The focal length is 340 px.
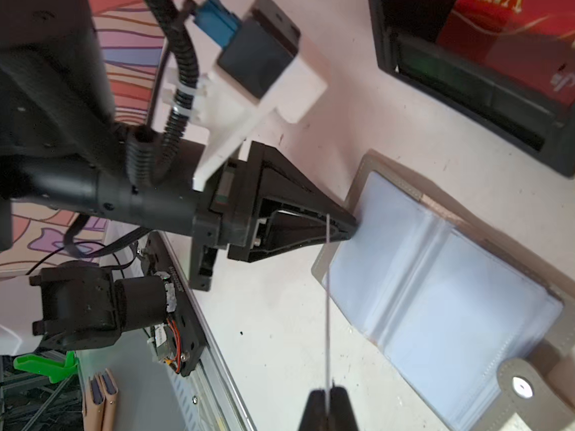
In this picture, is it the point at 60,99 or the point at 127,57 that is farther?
the point at 127,57

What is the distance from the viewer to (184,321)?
45.5 cm

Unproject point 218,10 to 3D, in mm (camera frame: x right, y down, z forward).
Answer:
(-30, -86, 156)

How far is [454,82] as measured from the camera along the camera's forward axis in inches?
6.31

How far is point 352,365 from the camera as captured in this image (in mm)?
255

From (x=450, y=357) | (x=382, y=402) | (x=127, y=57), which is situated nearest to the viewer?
(x=450, y=357)

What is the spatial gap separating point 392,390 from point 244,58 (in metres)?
0.214

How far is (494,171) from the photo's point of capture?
0.584 feet

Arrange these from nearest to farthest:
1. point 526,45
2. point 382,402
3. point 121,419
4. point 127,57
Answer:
point 526,45
point 382,402
point 127,57
point 121,419

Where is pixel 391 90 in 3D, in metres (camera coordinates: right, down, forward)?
(0.074, -0.083, 0.231)

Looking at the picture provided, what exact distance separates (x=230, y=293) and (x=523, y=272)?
0.297 metres

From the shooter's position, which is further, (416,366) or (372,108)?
(372,108)

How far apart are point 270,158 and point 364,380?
0.544 ft

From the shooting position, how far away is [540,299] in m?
0.157

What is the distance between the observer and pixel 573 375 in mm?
150

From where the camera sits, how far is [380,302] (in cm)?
22.8

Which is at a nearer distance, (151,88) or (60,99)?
(60,99)

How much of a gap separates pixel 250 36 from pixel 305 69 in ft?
0.090

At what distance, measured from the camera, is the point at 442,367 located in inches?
7.66

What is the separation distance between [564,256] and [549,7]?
0.119m

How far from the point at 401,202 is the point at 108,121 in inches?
6.98

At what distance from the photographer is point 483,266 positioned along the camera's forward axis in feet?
0.575

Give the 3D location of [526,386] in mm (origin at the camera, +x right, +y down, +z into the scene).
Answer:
(119, 79, 153)
